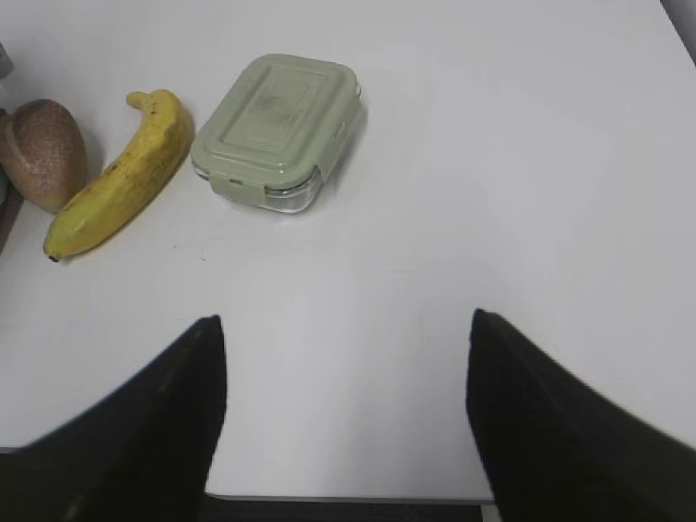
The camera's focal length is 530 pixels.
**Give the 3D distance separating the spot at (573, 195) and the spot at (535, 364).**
35.2 centimetres

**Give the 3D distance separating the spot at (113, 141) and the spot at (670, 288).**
45.5 centimetres

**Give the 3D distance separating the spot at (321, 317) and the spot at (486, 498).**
14.9 centimetres

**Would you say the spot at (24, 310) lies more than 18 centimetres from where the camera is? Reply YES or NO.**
YES

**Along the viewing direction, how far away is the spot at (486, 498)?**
29.9 centimetres

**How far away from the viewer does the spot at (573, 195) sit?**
41.2 centimetres

